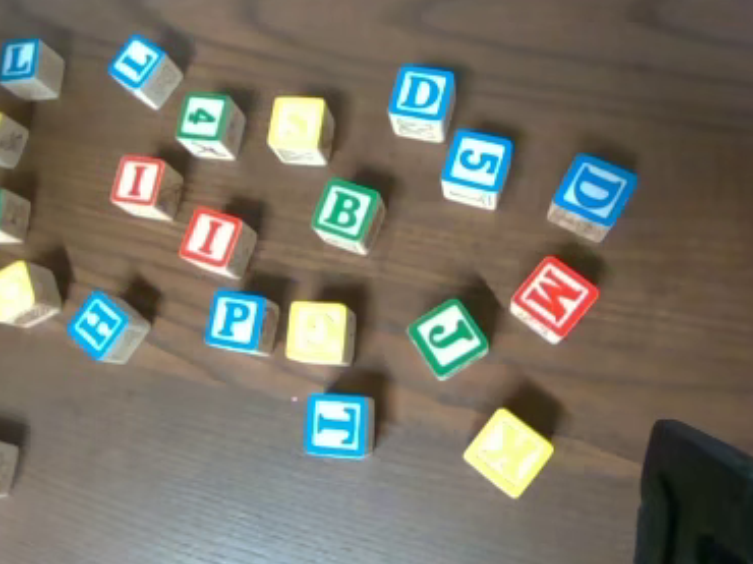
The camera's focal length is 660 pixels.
Q: With sorted(objs, key=lambda o: -o.x), would the yellow cube at (509, 453) appear after or before a detection at the image's centre column?
A: before
Q: Suppose I mirror this picture across its vertical axis. Would the yellow cube at (509, 453) then appear on the right or left?
A: left
Q: If a spotlight crossed the photo starting at the right edge, would it light the block at (556, 298) after or before lighting the centre?
A: before
